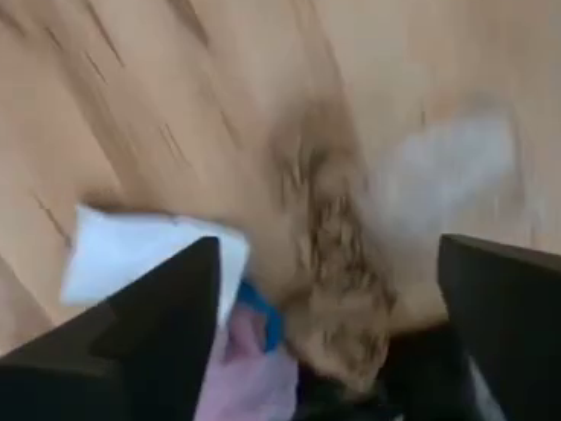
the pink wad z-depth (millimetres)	286
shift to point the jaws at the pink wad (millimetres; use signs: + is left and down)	[31, 169]
